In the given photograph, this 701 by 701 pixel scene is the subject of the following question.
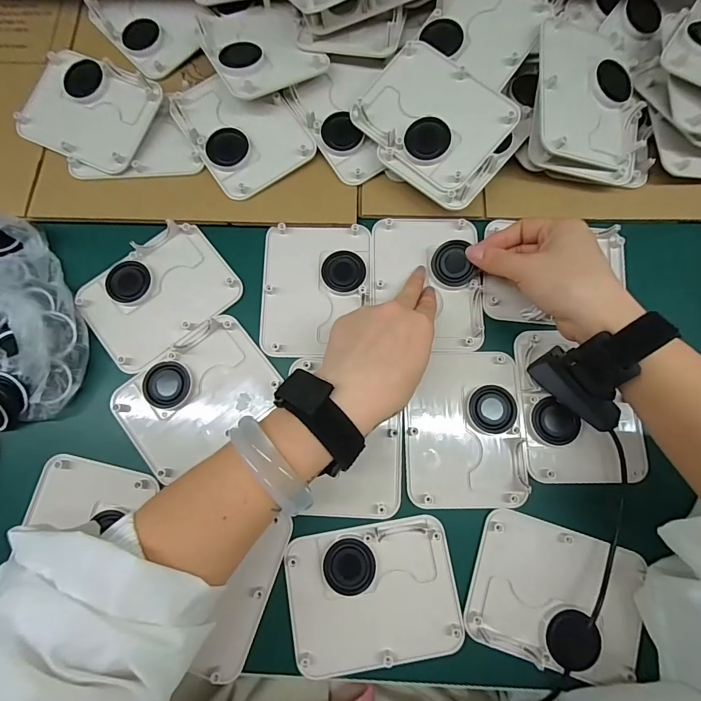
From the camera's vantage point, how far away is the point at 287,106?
1.194ft

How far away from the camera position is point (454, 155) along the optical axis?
0.331m

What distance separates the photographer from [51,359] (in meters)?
0.308

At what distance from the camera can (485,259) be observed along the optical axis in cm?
31.4

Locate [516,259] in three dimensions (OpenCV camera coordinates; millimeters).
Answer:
(126, -69, 290)

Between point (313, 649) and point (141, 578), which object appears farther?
point (313, 649)

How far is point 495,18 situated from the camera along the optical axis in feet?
1.139

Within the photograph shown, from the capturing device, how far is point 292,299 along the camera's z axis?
1.118 ft

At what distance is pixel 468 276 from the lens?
13.12 inches

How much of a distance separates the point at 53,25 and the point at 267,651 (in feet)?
2.065

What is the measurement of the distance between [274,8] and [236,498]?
0.465 meters

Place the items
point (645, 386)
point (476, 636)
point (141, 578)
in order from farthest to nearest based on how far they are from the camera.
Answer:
point (476, 636) → point (645, 386) → point (141, 578)

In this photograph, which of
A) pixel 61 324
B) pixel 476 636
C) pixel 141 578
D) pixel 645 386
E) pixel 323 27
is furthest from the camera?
pixel 323 27

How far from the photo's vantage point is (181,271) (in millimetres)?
346

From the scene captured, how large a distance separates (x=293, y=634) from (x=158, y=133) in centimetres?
44.7

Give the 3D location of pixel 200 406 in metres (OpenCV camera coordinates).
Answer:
(-0.125, 0.046, 0.318)

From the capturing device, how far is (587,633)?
281 millimetres

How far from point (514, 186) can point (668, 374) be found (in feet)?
0.720

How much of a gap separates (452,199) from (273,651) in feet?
1.257

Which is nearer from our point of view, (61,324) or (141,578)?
(141,578)

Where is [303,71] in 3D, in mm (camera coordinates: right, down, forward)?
(-43, -253, 346)

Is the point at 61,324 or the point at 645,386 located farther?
the point at 61,324

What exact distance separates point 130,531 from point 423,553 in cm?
20.7
